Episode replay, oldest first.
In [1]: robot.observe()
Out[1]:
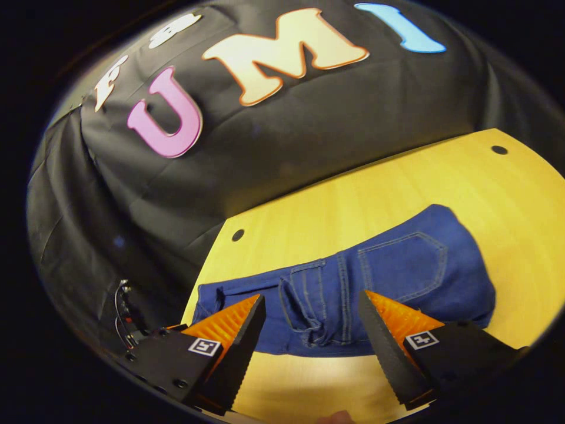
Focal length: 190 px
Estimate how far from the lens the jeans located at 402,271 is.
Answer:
About 212 millimetres
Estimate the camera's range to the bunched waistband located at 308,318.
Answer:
About 254 millimetres
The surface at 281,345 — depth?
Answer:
About 240 millimetres
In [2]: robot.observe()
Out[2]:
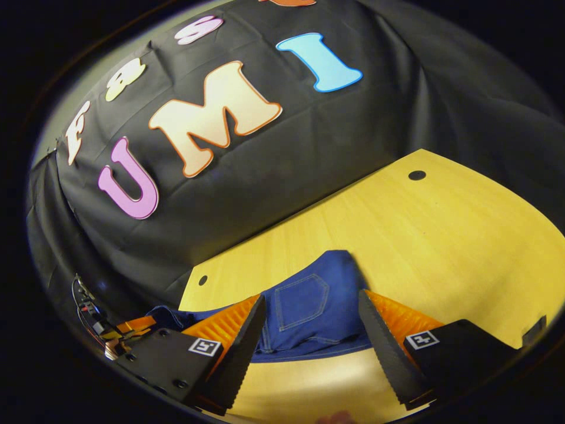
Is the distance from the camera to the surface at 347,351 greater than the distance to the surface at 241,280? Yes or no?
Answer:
No
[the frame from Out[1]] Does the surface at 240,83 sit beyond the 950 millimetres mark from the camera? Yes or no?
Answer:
No
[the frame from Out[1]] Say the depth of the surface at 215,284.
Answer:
About 471 millimetres
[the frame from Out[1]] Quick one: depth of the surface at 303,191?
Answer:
About 652 millimetres
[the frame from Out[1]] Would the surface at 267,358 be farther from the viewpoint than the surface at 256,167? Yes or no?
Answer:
No
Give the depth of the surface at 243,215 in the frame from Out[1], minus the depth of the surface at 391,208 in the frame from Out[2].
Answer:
344 millimetres
